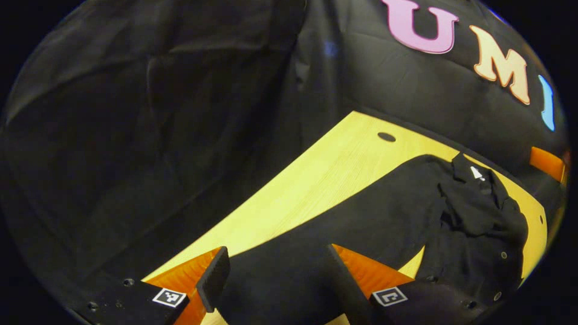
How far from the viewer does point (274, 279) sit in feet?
0.50

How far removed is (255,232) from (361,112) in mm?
735

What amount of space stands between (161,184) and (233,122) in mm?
261

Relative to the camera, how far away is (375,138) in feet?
1.44

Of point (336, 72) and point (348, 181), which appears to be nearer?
point (348, 181)

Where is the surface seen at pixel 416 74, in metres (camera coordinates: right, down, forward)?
(0.489, -0.384, 0.534)

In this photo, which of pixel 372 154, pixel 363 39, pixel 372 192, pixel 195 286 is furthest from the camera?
pixel 363 39

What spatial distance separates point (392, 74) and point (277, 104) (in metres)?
0.49

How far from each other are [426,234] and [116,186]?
48.2cm

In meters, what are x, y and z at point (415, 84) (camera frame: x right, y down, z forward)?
(0.487, -0.343, 0.560)

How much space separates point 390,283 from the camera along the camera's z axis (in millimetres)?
73

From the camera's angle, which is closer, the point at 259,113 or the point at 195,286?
the point at 195,286

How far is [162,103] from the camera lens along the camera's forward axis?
0.27 m

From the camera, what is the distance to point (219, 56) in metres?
0.34

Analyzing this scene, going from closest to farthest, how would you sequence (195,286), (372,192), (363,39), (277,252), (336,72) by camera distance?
(195,286)
(277,252)
(372,192)
(363,39)
(336,72)

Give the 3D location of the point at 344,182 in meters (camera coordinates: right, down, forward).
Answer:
(0.090, 0.035, 0.296)

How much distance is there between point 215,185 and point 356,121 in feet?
1.45

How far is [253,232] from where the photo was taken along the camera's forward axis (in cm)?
21.0

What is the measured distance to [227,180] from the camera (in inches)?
20.21

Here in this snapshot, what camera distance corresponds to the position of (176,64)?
0.843 ft

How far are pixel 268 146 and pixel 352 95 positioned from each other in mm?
442

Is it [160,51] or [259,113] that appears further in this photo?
[259,113]

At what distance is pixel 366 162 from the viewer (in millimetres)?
347
